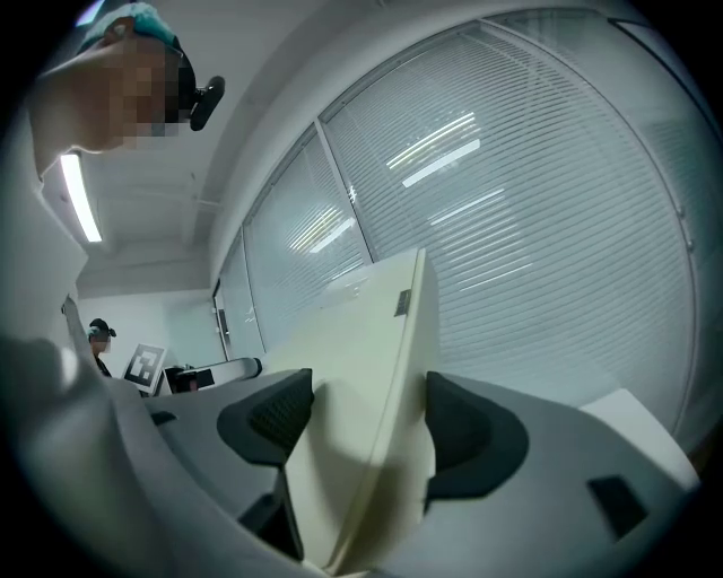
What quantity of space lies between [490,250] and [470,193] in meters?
0.178

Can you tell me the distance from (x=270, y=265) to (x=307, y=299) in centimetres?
45.9

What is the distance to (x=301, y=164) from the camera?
0.869 m

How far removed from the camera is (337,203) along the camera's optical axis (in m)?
0.705

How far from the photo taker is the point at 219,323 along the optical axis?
8.125 ft

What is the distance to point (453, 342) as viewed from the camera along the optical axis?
467 millimetres

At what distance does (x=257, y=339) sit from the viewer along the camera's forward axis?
1264 millimetres

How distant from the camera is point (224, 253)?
178.7 cm

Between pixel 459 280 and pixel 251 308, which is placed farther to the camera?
pixel 251 308

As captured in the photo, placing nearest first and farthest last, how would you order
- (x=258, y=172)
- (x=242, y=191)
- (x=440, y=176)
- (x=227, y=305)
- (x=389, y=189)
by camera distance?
1. (x=440, y=176)
2. (x=389, y=189)
3. (x=258, y=172)
4. (x=242, y=191)
5. (x=227, y=305)

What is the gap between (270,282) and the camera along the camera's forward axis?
1069mm

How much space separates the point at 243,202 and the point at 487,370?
2113 mm

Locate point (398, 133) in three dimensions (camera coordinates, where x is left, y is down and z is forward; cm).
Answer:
(-14.0, -59.9, 52.7)

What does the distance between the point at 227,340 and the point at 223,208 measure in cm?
217.7

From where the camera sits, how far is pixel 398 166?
540 millimetres

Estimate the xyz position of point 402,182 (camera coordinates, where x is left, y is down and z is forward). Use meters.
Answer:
(-0.142, -0.367, 0.535)

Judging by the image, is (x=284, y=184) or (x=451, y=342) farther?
(x=284, y=184)
